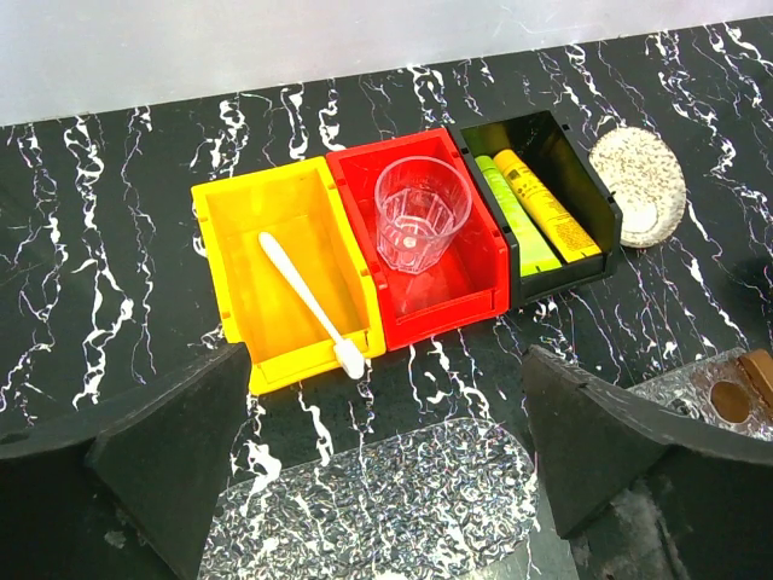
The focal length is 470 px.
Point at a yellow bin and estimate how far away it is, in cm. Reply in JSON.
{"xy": [291, 202], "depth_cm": 45.7}
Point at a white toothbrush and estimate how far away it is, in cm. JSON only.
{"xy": [350, 357], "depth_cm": 37.8}
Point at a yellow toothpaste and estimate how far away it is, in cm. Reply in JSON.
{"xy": [546, 210], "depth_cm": 46.8}
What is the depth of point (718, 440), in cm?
7.5
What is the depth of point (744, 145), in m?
0.585
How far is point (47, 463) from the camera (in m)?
0.062
